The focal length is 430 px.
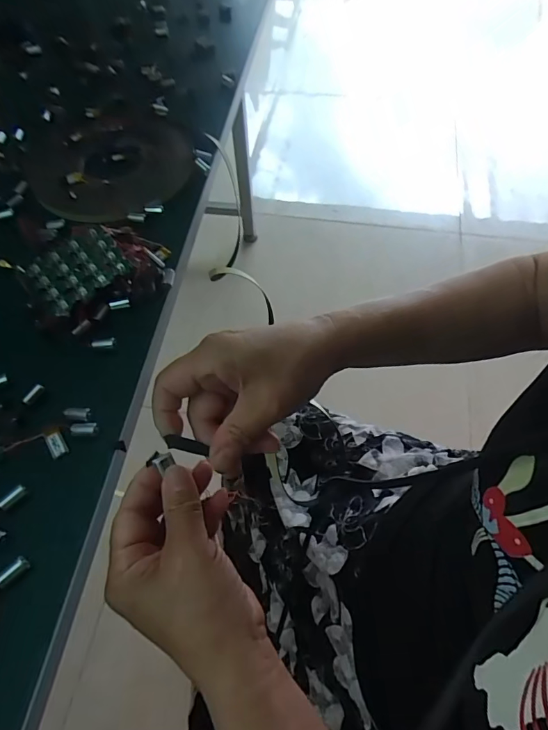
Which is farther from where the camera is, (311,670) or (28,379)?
(311,670)

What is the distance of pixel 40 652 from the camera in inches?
11.35

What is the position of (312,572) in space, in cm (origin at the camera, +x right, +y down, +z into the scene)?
(4.0, 21.6, 45.1)

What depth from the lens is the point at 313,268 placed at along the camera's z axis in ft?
4.87

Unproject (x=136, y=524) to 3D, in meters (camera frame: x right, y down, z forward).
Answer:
(-0.077, 0.089, 0.242)

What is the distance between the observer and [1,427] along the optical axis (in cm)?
35.3

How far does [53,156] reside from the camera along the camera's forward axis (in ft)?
1.73

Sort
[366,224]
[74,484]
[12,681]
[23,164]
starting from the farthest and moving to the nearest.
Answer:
[366,224], [23,164], [74,484], [12,681]

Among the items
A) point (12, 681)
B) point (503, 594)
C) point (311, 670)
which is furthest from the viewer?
point (311, 670)

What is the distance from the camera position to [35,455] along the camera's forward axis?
1.133ft

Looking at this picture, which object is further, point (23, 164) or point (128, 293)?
point (23, 164)

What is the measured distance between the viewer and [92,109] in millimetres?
579

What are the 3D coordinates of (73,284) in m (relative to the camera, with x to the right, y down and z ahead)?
(-0.180, -0.073, 0.390)

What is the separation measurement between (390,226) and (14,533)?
1.38 metres

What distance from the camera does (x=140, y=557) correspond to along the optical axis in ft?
0.76

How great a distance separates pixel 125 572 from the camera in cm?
22.3

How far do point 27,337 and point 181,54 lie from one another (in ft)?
1.71

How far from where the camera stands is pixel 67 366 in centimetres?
39.0

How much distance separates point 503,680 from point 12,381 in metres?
0.39

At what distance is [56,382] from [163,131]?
1.158 ft

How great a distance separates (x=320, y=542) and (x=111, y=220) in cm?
41.0

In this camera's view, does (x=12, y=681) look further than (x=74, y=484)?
No

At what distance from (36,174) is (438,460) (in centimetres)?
56.7
